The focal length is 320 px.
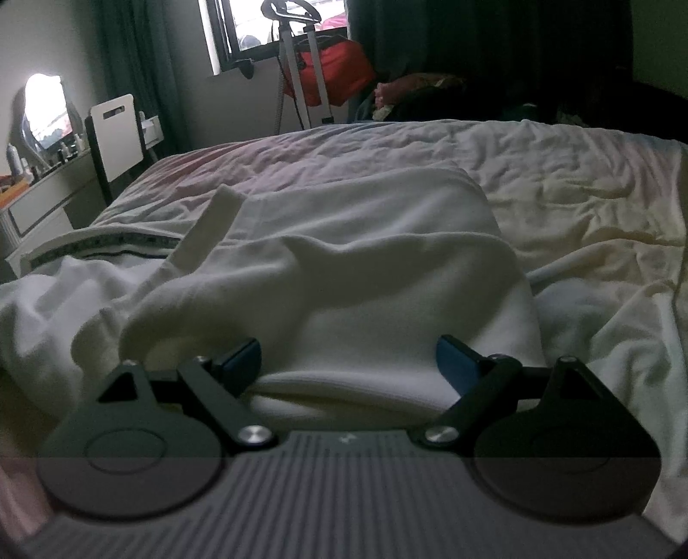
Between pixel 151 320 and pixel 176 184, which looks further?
pixel 176 184

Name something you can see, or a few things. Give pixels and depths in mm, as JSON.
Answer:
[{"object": "bed", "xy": [581, 193], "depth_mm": 332}, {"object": "white knit garment", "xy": [344, 257], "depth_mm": 161}]

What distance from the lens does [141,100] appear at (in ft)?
4.625

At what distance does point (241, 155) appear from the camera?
0.555 metres

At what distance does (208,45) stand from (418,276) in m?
1.960

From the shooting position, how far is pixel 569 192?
0.335m

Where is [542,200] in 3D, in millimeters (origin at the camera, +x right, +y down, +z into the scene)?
(233, -85, 327)

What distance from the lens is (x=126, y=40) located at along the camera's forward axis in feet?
3.810

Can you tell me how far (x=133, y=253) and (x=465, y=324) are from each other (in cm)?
35.3

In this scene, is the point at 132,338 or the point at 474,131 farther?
the point at 474,131

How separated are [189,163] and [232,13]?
155.8 cm

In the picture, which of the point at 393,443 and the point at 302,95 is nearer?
the point at 393,443

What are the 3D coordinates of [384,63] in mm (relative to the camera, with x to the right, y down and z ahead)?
(167, -986, 1279)

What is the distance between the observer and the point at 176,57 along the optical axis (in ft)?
4.505

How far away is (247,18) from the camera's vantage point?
1.375 m

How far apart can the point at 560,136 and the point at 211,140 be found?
179.9 cm

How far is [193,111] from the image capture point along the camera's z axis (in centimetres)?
157.4

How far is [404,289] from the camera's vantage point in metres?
0.156
